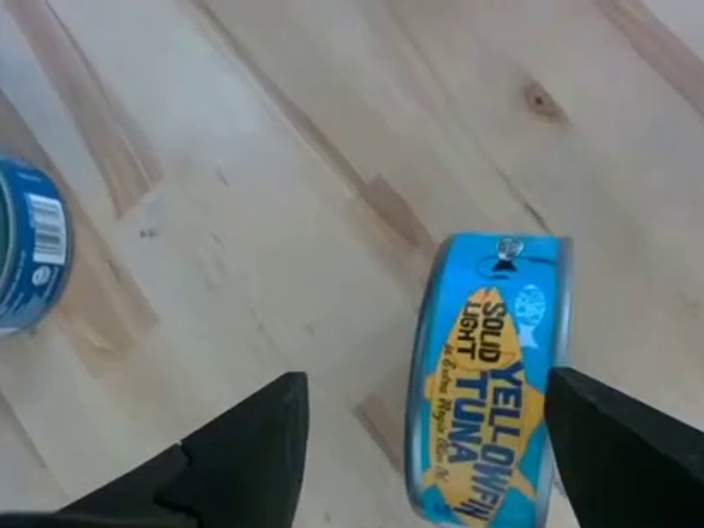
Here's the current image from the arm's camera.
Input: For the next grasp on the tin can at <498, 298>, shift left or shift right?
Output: right
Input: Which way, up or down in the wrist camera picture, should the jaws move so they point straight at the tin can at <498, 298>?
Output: up
